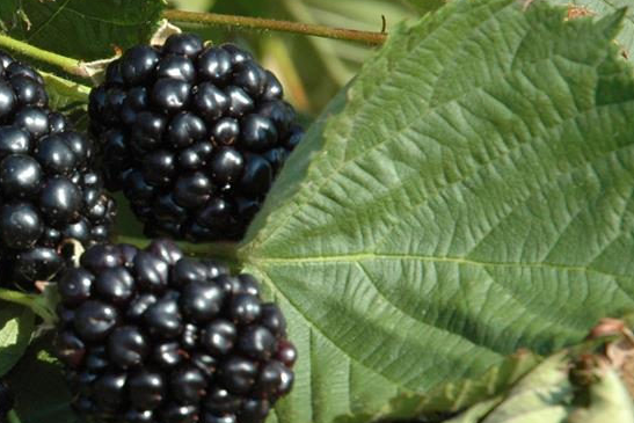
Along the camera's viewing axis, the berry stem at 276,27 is 11 inches out.
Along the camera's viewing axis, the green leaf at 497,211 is 9 inches out.
